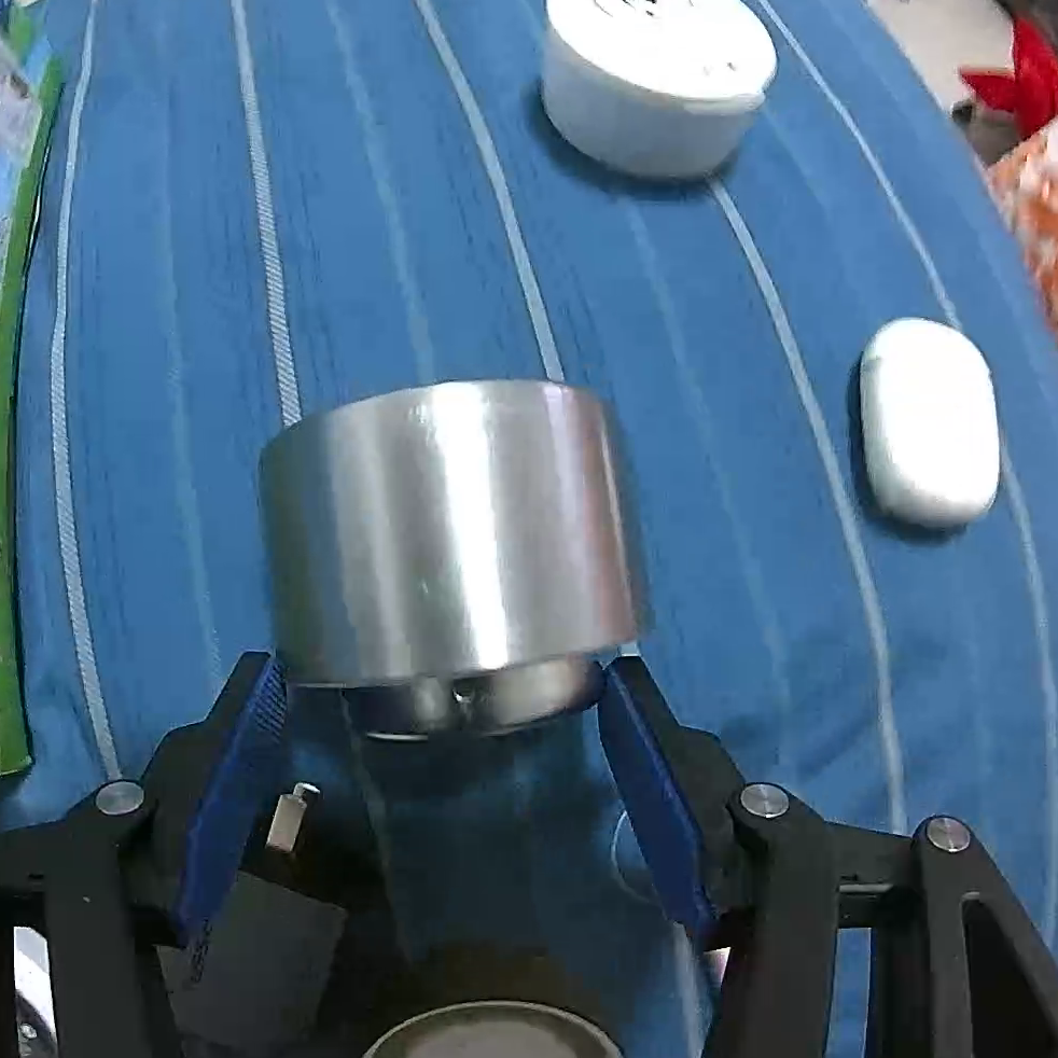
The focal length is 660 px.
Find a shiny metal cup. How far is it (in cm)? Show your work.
Position in the image: (454, 530)
Endpoints: (423, 388), (479, 730)
Span in the image = √((479 − 423)² + (730 − 388)²) = 347 px
Physical span ≈ 5.3 cm
Depth = focal length × physical span ÷ span in the image = 660 × 5.3 ÷ 347 = 10.1 cm
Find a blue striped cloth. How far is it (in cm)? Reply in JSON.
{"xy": [310, 185], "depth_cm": 17.7}
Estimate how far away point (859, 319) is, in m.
0.16
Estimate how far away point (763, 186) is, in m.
0.17
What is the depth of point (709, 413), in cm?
15.9
